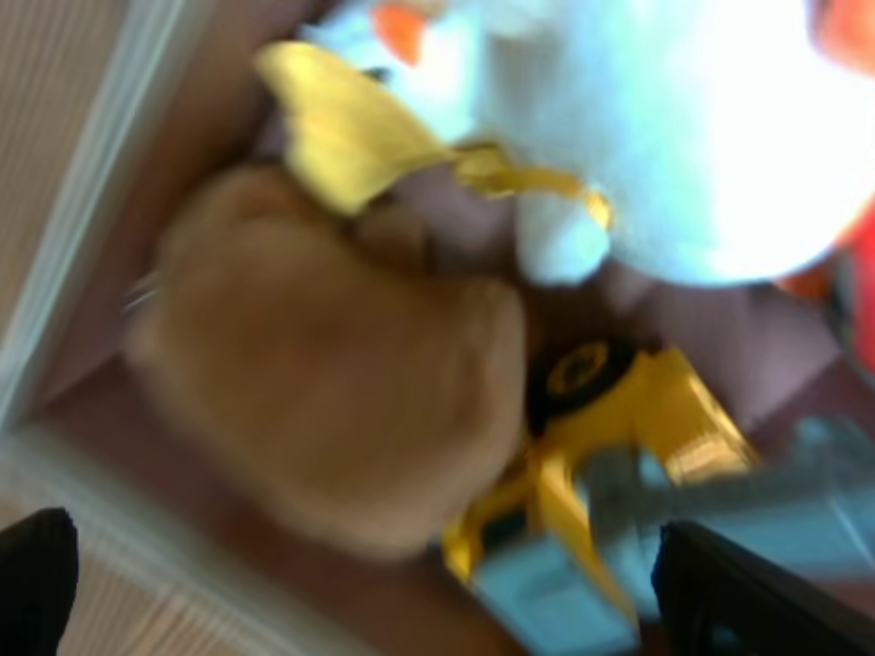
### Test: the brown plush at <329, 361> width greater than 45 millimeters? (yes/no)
Yes

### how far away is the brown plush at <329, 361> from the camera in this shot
132 millimeters

